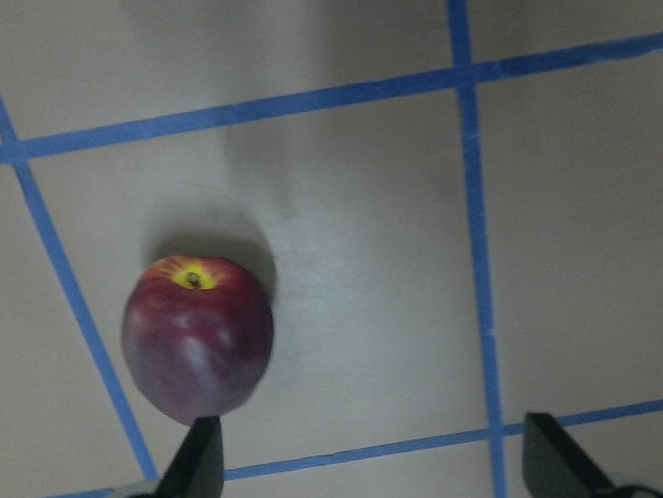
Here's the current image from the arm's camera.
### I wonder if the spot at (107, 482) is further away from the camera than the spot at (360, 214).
Yes.

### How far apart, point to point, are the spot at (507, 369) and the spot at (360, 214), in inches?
5.3 inches.

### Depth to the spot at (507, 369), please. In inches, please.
11.9 inches.

